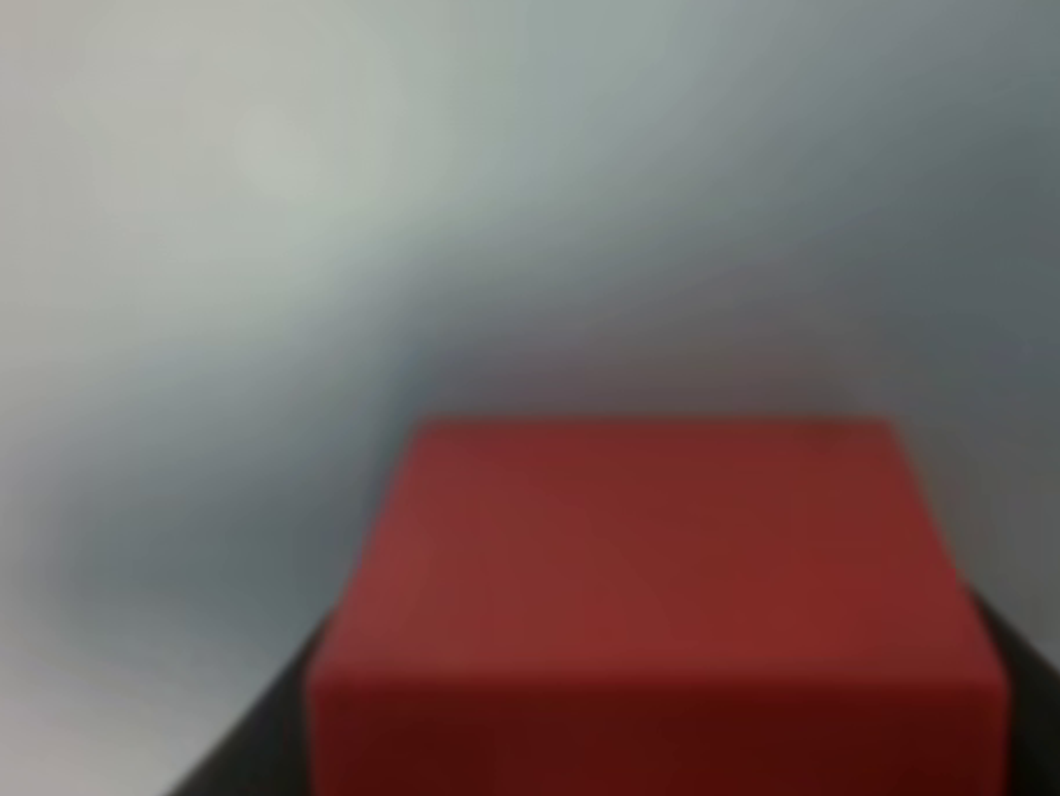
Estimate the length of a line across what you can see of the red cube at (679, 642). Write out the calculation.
Real span ≈ 4.3 cm
Edges: (323, 642), (991, 642)
Apparent span = 991 - 323 = 668 px
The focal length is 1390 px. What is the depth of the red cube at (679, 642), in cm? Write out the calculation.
Distance from the camera = focal length · real span / apparent span = 1390 · 4.3 / 668 = 8.9 cm
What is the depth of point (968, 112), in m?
0.11
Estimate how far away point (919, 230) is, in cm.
11.2
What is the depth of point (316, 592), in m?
0.12
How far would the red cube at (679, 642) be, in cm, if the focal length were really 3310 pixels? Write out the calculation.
Distance from the camera = focal length · real span / apparent span = 3310 · 4.3 / 668 = 21.3 cm
